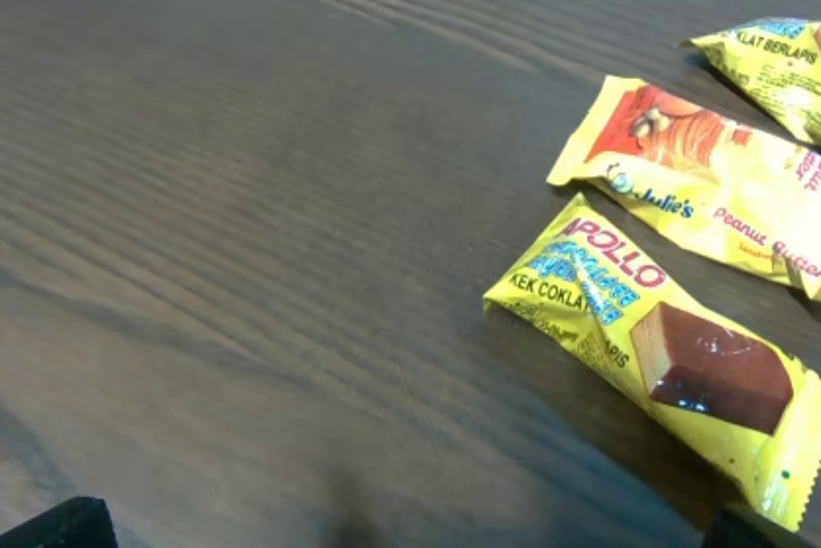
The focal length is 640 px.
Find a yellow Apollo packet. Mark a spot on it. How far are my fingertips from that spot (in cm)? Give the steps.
Where the fingertips would meet: at (396, 535), depth ≈ 9.5 cm
Yellow Apollo packet: at (719, 385), depth ≈ 18.2 cm
Ahead = object depth - fingertip depth = 18.2 - 9.5 = 8.7 cm
Right of the fingertips ≈ 9.2 cm
Down from the fingertips ≈ -1.2 cm
Distance = √(ahead² + right² + down²) = √(8.7² + 9.2² + (-1.2)²) = 12.7 cm
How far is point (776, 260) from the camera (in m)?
0.215
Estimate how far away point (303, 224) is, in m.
0.239
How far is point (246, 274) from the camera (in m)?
0.227
